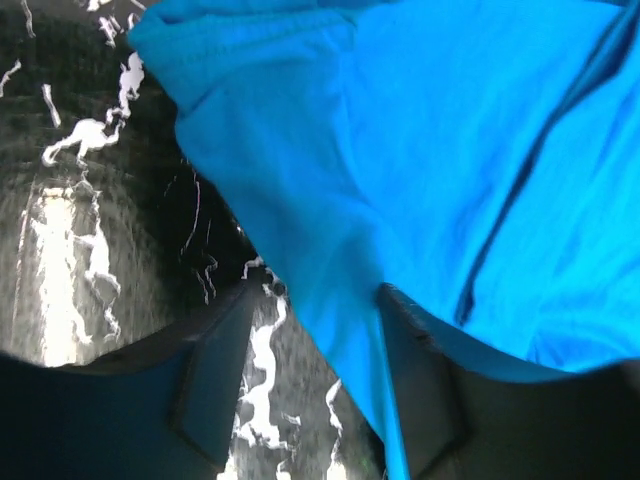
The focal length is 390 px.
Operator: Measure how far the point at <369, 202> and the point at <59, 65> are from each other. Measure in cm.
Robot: 10.8 cm
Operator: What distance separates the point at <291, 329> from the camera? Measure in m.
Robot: 0.166 m
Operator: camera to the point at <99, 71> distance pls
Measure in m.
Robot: 0.118 m
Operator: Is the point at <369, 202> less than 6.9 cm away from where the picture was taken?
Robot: nope
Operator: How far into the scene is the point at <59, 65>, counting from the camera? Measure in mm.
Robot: 114 mm
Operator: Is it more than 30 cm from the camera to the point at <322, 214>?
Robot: nope
